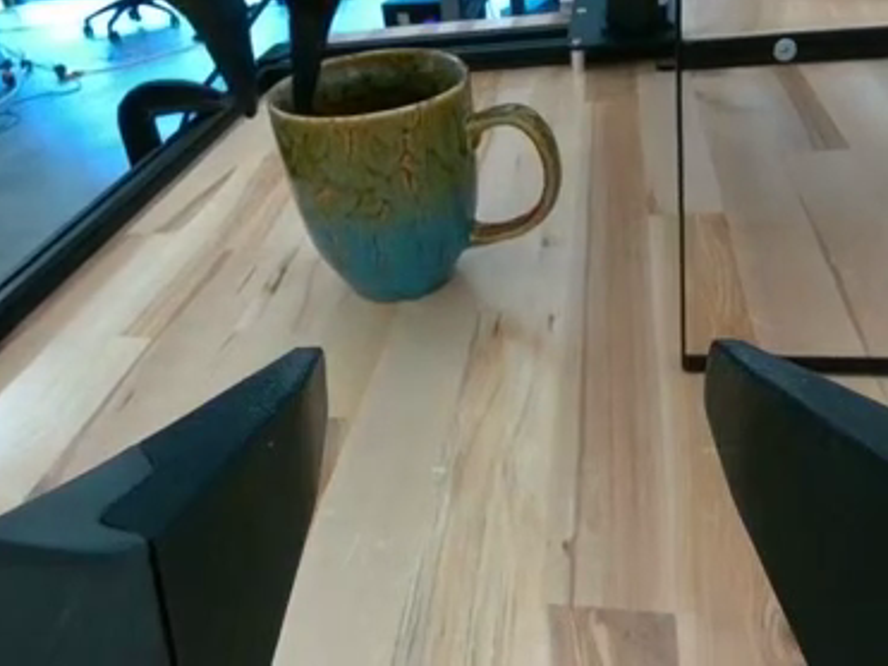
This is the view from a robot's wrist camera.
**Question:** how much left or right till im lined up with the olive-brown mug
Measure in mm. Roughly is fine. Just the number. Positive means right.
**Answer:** -36

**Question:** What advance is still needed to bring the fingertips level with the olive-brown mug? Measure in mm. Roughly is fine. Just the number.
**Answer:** 261

